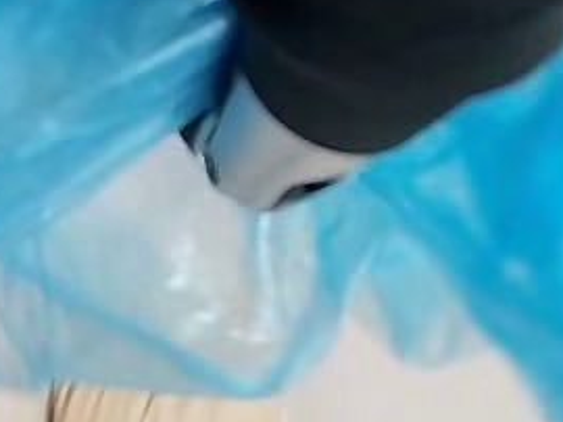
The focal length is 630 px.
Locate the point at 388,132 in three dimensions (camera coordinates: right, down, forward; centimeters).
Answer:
(1.5, -1.2, 9.7)

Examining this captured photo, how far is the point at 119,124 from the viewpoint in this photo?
0.309 ft

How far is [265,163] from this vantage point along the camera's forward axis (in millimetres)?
110

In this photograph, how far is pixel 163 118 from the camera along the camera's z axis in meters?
0.098

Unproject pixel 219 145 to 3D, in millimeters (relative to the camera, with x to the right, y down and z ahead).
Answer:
(-11, -12, 113)

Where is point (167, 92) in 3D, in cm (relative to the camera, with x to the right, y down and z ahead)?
(-1.7, -1.8, 9.5)

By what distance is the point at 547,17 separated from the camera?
0.076 m

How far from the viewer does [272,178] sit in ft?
0.376

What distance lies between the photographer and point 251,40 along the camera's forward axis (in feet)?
0.289

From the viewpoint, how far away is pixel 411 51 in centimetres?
7.9

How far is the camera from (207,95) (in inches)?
3.93

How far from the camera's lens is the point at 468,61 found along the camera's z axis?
0.080 meters
